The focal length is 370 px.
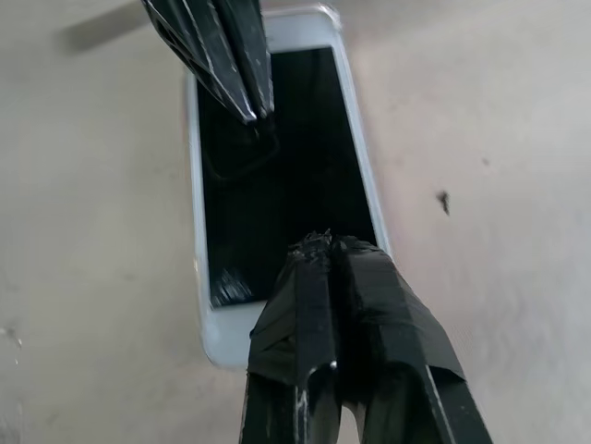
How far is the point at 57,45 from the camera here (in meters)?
0.133

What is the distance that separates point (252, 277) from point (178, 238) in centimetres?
2.8

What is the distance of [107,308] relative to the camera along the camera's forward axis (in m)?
0.111

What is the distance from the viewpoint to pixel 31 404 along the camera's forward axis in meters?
0.104

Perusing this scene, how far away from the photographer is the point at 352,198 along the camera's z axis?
4.45 inches

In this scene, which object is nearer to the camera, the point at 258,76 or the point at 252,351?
the point at 252,351

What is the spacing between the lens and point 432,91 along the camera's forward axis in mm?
125

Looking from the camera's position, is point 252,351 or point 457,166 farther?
point 457,166

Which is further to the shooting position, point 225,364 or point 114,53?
point 114,53

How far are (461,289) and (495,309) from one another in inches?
0.43

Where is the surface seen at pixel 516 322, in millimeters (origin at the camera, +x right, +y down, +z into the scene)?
(65, 29, 103)

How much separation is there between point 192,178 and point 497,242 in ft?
0.315

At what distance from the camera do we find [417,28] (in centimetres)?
13.1

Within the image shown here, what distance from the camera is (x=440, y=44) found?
0.129 m

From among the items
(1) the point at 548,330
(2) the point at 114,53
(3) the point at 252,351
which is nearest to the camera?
(3) the point at 252,351

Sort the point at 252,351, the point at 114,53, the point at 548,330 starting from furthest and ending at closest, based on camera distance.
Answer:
1. the point at 114,53
2. the point at 548,330
3. the point at 252,351

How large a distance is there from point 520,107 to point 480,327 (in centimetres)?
7.5

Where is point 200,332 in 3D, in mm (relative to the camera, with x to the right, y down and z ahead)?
(-27, 33, 108)

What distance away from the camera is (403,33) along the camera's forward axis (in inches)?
5.12

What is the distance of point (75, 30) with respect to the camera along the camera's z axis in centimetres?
13.4

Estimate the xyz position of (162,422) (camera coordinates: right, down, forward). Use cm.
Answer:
(-3.6, 5.6, 10.1)

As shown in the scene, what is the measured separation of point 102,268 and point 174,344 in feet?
0.111

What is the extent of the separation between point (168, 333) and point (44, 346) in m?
0.038
